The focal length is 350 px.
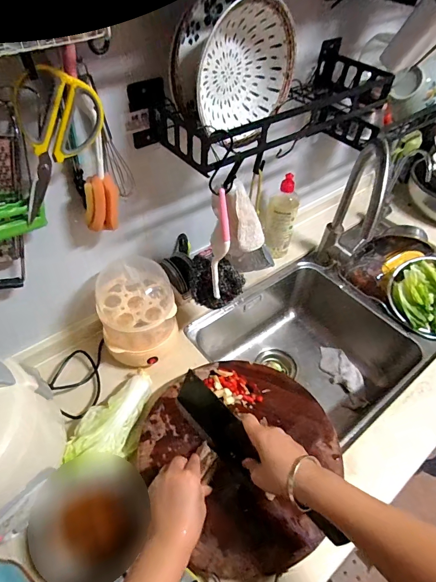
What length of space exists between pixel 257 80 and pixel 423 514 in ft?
4.88

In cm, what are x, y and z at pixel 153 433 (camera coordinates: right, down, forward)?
(-10.6, 23.3, 55.9)

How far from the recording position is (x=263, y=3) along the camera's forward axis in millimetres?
439

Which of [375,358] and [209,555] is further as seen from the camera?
[375,358]

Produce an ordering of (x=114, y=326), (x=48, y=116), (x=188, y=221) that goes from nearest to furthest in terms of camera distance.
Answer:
(x=48, y=116)
(x=114, y=326)
(x=188, y=221)

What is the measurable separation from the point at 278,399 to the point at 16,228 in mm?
487

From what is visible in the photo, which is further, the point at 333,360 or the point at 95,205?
the point at 333,360

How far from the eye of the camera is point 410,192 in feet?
3.57

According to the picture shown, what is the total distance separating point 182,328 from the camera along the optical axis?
0.76 meters

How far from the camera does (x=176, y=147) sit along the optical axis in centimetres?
51.3

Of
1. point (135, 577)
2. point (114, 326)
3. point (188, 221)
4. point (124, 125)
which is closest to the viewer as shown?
point (135, 577)

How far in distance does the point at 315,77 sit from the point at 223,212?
419mm

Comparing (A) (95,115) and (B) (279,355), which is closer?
(A) (95,115)

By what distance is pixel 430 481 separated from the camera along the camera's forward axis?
1.31m

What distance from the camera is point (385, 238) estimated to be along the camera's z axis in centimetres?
102.5

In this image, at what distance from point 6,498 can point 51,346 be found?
292 mm

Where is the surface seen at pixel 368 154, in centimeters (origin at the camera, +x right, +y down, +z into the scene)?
(29.7, -26.9, 70.7)

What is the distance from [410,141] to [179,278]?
32.55 inches

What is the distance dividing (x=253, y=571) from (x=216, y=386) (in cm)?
26.2

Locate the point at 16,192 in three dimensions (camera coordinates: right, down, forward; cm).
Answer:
(-27.1, -13.2, 46.2)

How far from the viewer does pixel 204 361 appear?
0.71 m

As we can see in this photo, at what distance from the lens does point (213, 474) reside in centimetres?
51.0

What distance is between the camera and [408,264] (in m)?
0.85
